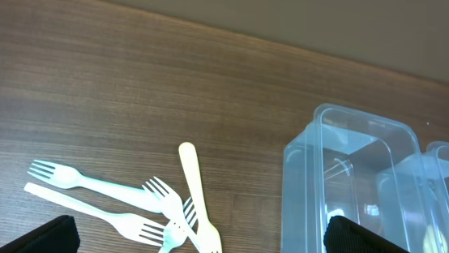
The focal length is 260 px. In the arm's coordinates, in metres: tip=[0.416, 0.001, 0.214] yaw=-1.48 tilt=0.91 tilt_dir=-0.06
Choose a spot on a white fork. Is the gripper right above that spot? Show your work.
White fork: at (137, 228)
Going straight down, the gripper lands at: (163, 248)
Offset right in the picture: about -0.031 m
Offset up in the picture: about 0.021 m
Picture right, in the arm's axes = (cos(yaw), sin(yaw)) = (cos(-1.48), sin(-1.48)) = (0.091, -0.996)
Picture up, in the arm's axes = (-sin(yaw), cos(yaw)) = (0.996, 0.091)
Move = offset right * picture right + offset up * picture up = -0.031 * (0.091, -0.996) + 0.021 * (0.996, 0.091) = (0.018, 0.033) m
New position = tip + move = (0.416, 0.001) + (0.018, 0.033) = (0.434, 0.034) m
Distance to move = sqrt(0.018^2 + 0.033^2) = 0.038 m
Lined up (within 0.02 m)? 0.038 >= 0.02, so no
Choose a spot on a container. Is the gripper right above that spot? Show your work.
Container: at (350, 179)
Going straight down, the gripper lands at: (163, 248)
Offset right in the picture: about 0.265 m
Offset up in the picture: about 0.096 m
Picture right, in the arm's axes = (cos(yaw), sin(yaw)) = (cos(-1.48), sin(-1.48)) = (0.091, -0.996)
Picture up, in the arm's axes = (-sin(yaw), cos(yaw)) = (0.996, 0.091)
Move = offset right * picture right + offset up * picture up = 0.265 * (0.091, -0.996) + 0.096 * (0.996, 0.091) = (0.120, -0.255) m
New position = tip + move = (0.416, 0.001) + (0.120, -0.255) = (0.536, -0.254) m
Distance to move = sqrt(0.120^2 + (-0.255)^2) = 0.282 m
Lined up (within 0.02 m)? 0.282 >= 0.02, so no
